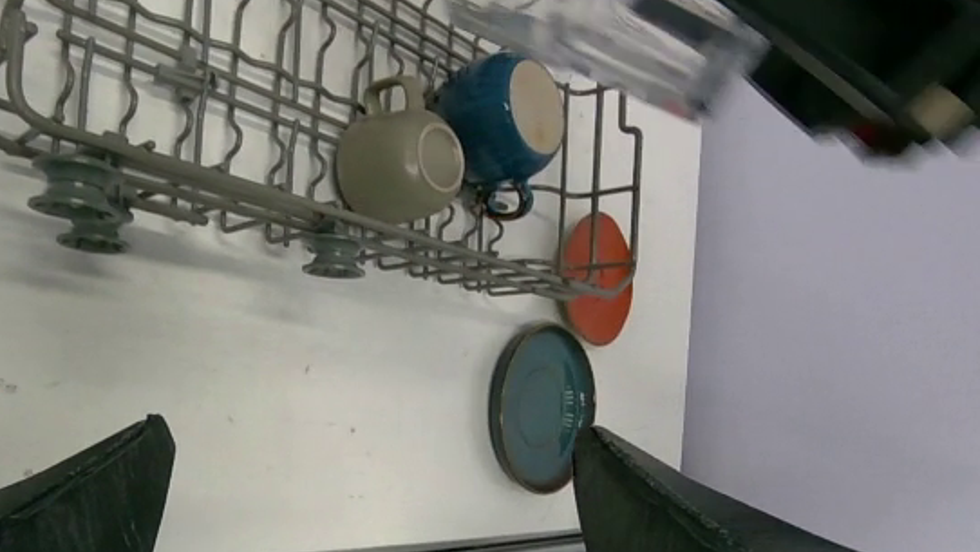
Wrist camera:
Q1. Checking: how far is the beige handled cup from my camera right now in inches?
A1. 15.5 inches

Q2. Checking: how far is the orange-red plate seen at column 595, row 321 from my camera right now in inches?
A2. 25.1 inches

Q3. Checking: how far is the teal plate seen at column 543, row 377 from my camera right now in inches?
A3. 23.3 inches

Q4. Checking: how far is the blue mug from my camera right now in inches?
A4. 17.3 inches

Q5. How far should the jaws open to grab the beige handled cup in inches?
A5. 2.8 inches

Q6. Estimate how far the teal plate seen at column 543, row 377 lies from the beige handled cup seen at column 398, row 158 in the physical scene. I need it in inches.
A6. 10.4 inches

